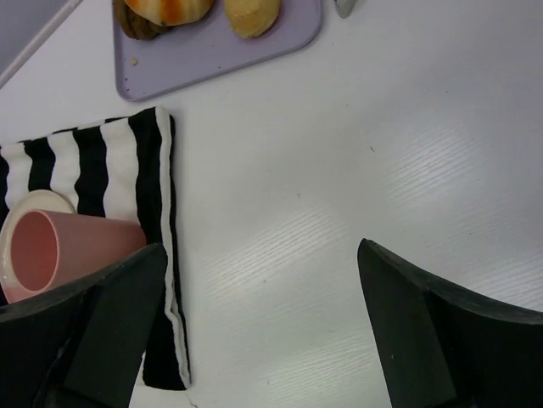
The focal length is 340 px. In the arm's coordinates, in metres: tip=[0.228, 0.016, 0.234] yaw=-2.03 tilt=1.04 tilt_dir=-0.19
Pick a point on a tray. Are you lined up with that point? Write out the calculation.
Tray: pixel (199, 56)
Spot straight below the gripper: (355, 245)
Offset right in the picture: about -0.185 m
Offset up in the picture: about 0.242 m
Picture right, in the arm's axes = (cos(yaw), sin(yaw)) = (cos(-2.03), sin(-2.03)) = (-0.443, -0.896)
Picture up, in the arm's axes = (-sin(yaw), cos(yaw)) = (0.896, -0.443)
Move = offset right * picture right + offset up * picture up = -0.185 * (-0.443, -0.896) + 0.242 * (0.896, -0.443) = (0.299, 0.059) m
Goal = tip + move = (0.228, 0.016) + (0.299, 0.059) = (0.527, 0.075) m
Length of the move = sqrt(0.299^2 + 0.059^2) = 0.305 m
Lined up (within 0.02 m)? 0.305 >= 0.02, so no
